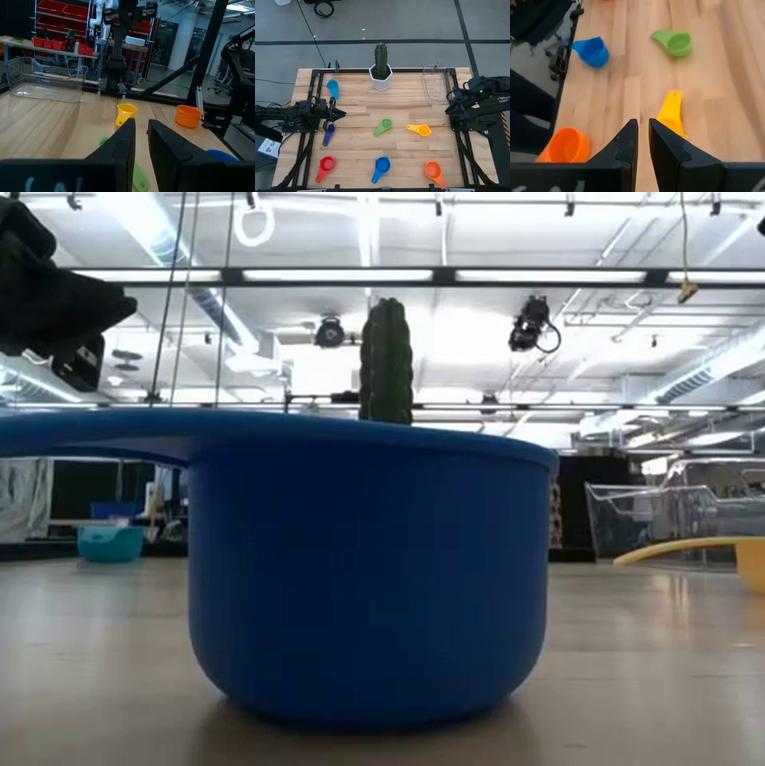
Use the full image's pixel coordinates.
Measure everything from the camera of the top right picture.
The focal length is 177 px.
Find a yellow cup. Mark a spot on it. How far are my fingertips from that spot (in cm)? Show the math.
Where the fingertips would meet: at (644, 125), depth ≈ 10.9 cm
Yellow cup: at (671, 113), depth ≈ 35.2 cm
Forward = object depth - fingertip depth = 35.2 - 10.9 = 24.3 cm
Right of the fingertips ≈ 7.8 cm
Down from the fingertips ≈ 1.6 cm
Straight-line distance = √(forward² + right² + down²) = √(24.3² + 7.8² + 1.6²) = 25.6 cm
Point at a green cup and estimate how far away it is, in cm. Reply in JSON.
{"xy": [673, 42], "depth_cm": 44.0}
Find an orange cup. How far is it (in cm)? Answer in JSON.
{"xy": [565, 145], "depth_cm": 42.0}
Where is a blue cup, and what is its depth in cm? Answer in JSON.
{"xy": [591, 51], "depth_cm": 53.2}
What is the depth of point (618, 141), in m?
0.074
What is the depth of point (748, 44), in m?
0.389
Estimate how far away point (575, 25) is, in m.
0.645
